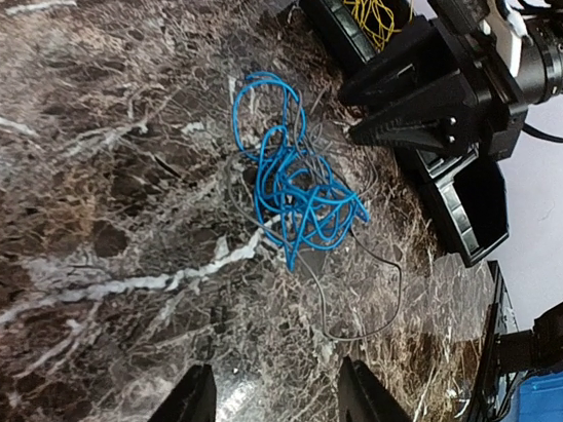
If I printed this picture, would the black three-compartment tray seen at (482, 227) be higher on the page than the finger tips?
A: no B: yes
B

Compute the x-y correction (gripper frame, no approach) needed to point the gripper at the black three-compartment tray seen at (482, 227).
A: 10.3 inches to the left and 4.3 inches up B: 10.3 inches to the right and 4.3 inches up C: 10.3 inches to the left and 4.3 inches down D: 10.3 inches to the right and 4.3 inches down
D

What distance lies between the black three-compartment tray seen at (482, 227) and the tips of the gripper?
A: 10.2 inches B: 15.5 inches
B

